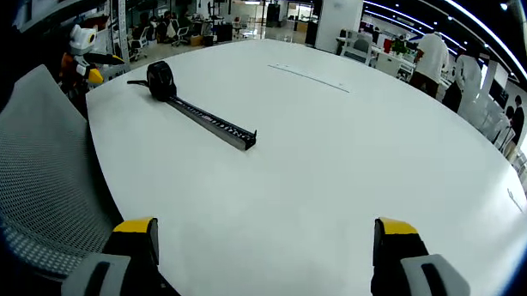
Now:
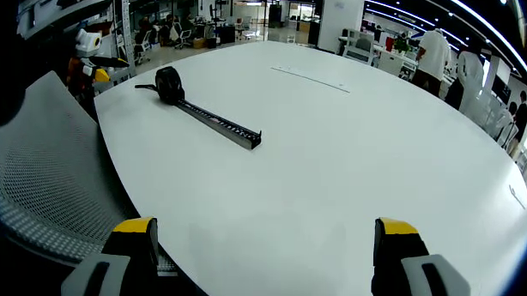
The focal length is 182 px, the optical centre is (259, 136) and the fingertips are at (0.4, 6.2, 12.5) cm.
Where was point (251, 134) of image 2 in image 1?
[245, 134]
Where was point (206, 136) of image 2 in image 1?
[198, 136]
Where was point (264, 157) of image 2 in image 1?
[259, 158]
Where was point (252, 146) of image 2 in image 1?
[246, 146]
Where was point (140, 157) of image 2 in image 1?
[127, 157]
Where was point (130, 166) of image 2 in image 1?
[118, 166]
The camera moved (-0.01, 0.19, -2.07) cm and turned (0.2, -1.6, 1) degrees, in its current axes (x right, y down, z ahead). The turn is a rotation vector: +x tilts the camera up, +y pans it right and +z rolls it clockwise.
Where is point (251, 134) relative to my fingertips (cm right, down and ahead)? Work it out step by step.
Same point in image 1: (245, 134)
Lens distortion: small
With the camera's turn undone = (245, 134) rotated by (-0.2, 1.6, -1) degrees = (250, 135)
Parallax in x = 250 − 251 = -1 px, too small to triangulate
Depth ≈ 30.4 cm
Right of the camera ≈ -1.5 cm
Down from the camera ≈ -0.4 cm
From the fingertips = (right, down, depth) − fingertips = (-1.5, -0.4, 30.4) − (0.4, 6.2, 12.5) = (-1.9, -6.6, 17.9) cm
Between the fingers? no
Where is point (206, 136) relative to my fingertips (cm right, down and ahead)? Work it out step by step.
Same point in image 1: (198, 136)
Lens distortion: small
With the camera's turn undone = (198, 136) rotated by (-0.2, 1.6, -1) degrees = (204, 138)
Parallax in x = 204 − 206 = -2 px, too small to triangulate
Depth ≈ 31.8 cm
Right of the camera ≈ -9.6 cm
Down from the camera ≈ 0.1 cm
From the fingertips = (right, down, depth) − fingertips = (-9.6, 0.1, 31.8) − (0.4, 6.2, 12.5) = (-10.0, -6.1, 19.3) cm
Between the fingers? no
